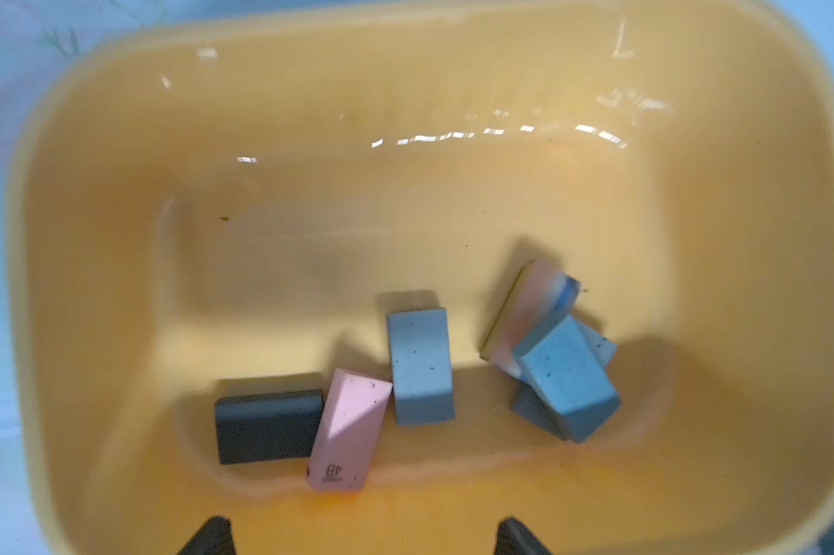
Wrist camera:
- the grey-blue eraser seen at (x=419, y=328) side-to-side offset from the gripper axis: Right: 2.0cm.
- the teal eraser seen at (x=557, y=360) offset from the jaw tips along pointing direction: 5.8cm.
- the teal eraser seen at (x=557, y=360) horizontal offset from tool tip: Right: 7.0cm.
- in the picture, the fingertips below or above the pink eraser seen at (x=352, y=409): Below.
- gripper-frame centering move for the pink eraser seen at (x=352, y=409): Left: 0.6cm; down: 2.2cm.
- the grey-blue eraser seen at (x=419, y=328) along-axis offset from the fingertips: 7.3cm.
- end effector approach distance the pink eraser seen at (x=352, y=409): 5.6cm.
